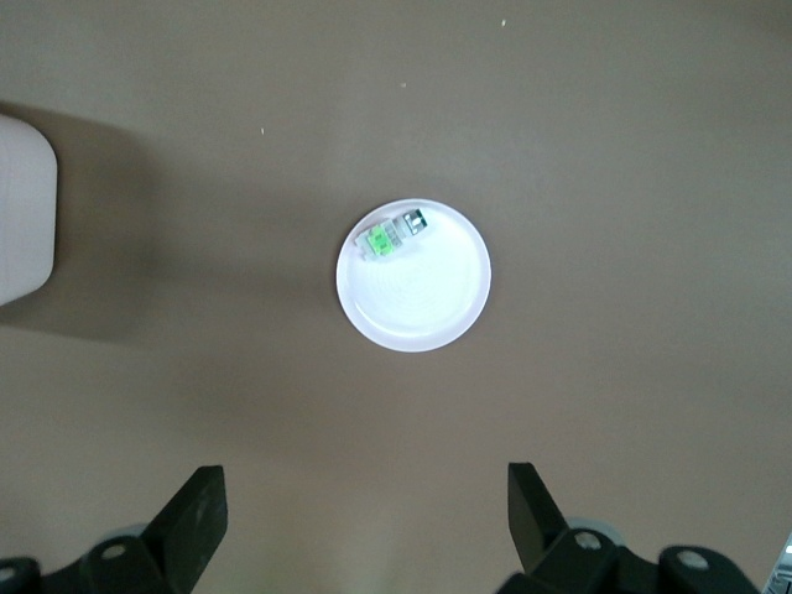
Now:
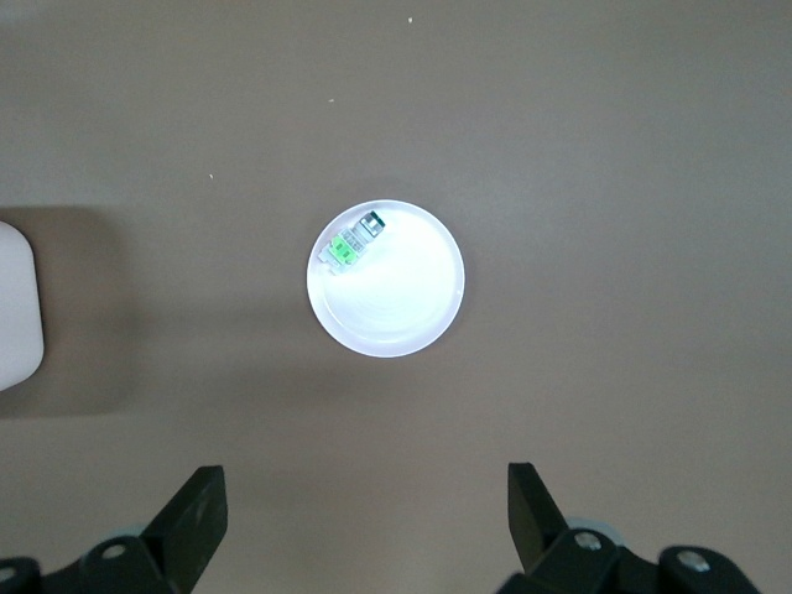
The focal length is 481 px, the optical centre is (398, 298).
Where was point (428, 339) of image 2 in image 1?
[443, 340]
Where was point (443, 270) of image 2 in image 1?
[470, 279]
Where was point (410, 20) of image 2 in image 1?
[503, 22]
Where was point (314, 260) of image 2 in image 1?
[350, 243]
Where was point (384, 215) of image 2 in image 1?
[428, 216]
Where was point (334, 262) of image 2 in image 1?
[369, 251]
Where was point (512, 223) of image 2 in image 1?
[546, 250]
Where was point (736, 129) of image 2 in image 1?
[772, 213]
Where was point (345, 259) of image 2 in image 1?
[381, 250]
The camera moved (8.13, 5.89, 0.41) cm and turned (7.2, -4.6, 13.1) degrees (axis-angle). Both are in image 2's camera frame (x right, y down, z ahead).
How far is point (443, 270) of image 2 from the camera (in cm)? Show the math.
In image 1: (470, 279)
Lens distortion: small
Without the rotation = (470, 279) rotated by (-7.2, 4.6, -13.1) degrees = (510, 319)
Shift in x = 510 - 443 = 67 px
Pixels from centre = 510 - 398 = 112 px
Depth = (focal length × move right - pixels from centre × move ahead) / shift = (481 × 8.13 - 112 × 0.41) / 67 = (3910.53 - 45.92) / 67 = 3864.61 / 67 = 57.7 cm
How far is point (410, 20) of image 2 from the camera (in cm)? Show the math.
In image 1: (503, 22)
Lens distortion: small
Without the rotation = (503, 22) rotated by (-7.2, 4.6, -13.1) degrees = (480, 74)
Shift in x = 480 - 410 = 70 px
Pixels from centre = 480 - 398 = 82 px
Depth = (focal length × move right - pixels from centre × move ahead) / shift = (481 × 8.13 - 82 × 0.41) / 70 = (3910.53 - 33.62) / 70 = 3876.91 / 70 = 55.4 cm
